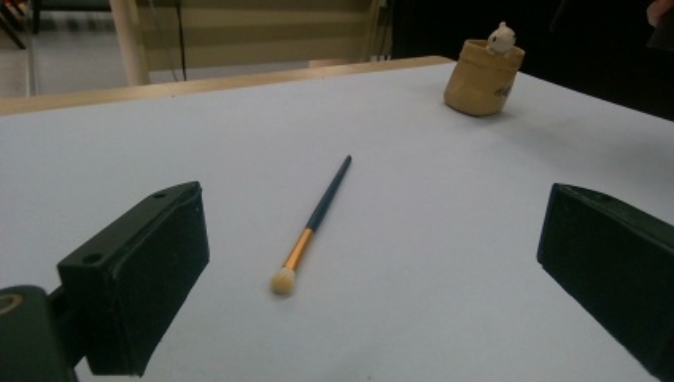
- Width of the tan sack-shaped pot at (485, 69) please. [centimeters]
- I'd estimate 7.1 cm.
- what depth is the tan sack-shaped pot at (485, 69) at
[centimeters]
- It's roughly 40.1 cm from the lens.
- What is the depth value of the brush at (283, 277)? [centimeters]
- Roughly 18.2 cm.
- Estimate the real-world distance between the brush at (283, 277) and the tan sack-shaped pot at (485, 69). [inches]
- I'd say 13.8 in.
